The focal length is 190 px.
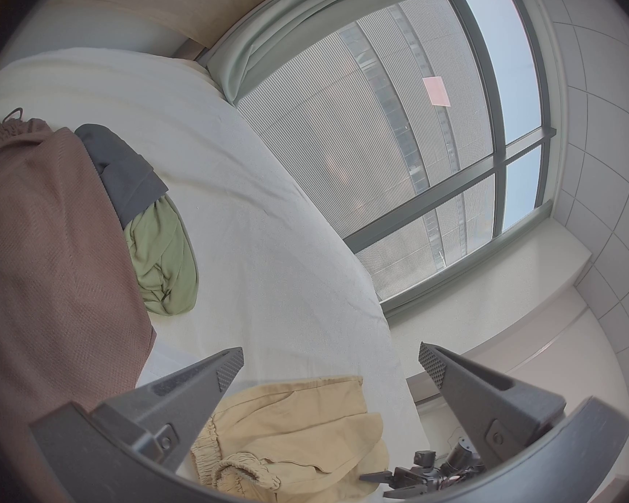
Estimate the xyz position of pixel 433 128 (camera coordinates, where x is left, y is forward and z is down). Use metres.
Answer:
(-0.809, 1.019, -0.865)

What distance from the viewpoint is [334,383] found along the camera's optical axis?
37.6 cm

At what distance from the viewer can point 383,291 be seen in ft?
6.507

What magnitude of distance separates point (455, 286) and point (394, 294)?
706 millimetres

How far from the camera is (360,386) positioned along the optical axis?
1.489 feet

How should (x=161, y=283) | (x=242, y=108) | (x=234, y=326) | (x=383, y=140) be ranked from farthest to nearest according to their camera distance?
(x=383, y=140), (x=242, y=108), (x=234, y=326), (x=161, y=283)

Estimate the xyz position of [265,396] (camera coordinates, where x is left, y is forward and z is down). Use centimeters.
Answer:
(7.3, 22.2, 20.5)

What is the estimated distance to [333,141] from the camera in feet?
3.465

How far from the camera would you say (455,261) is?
5.991 feet

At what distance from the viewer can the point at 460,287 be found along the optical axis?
5.586ft

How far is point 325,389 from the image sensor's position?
0.342 metres

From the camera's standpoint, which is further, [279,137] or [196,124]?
[279,137]

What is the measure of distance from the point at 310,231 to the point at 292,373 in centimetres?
60.5

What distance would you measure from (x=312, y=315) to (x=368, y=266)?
135.4 centimetres

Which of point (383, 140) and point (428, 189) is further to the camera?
point (428, 189)

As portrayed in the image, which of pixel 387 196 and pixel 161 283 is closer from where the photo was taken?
pixel 161 283

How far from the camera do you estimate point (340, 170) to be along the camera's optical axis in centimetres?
119.5

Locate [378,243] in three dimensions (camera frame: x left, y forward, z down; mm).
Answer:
(-549, 1554, -67)

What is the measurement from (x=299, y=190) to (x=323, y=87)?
60.3cm

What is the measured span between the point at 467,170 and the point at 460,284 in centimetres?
122.8

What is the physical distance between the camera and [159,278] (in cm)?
17.6

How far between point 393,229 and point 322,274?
39.25 inches

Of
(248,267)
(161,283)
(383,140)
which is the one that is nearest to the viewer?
(161,283)
